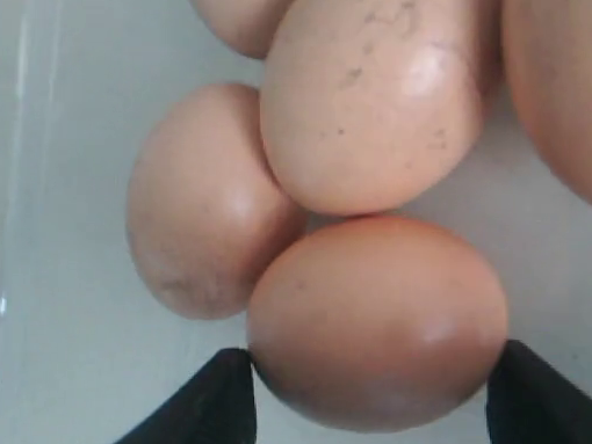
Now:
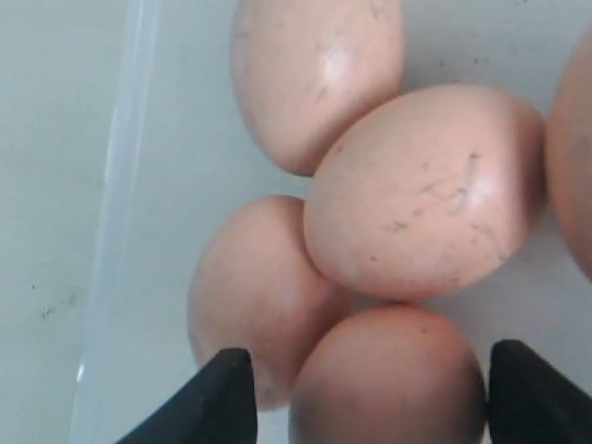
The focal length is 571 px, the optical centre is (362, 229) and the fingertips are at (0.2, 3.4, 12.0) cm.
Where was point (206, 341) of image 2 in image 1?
[150, 256]
